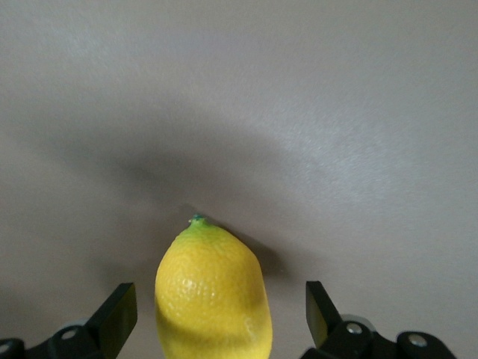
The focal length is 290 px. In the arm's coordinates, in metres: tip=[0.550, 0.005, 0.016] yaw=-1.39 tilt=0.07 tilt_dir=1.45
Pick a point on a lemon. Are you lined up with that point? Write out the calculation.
Lemon: pixel (213, 295)
Going straight down, the gripper lands at: (221, 286)
Offset right in the picture ≈ 0.001 m
Offset up in the picture ≈ 0.011 m (as if seen from straight overhead; perspective puts the point's pixel below the landing spot)
Picture right, in the arm's axes = (cos(yaw), sin(yaw)) = (cos(-1.39), sin(-1.39)) = (0.180, -0.984)
Picture up, in the arm's axes = (-sin(yaw), cos(yaw)) = (0.984, 0.180)
Move = offset right * picture right + offset up * picture up = 0.001 * (0.180, -0.984) + 0.011 * (0.984, 0.180) = (0.011, 0.001) m
New position = tip + move = (0.550, 0.005) + (0.011, 0.001) = (0.561, 0.006) m
Length of the move = sqrt(0.011^2 + 0.001^2) = 0.011 m
Lined up (within 0.02 m)? 0.011 < 0.02, so yes
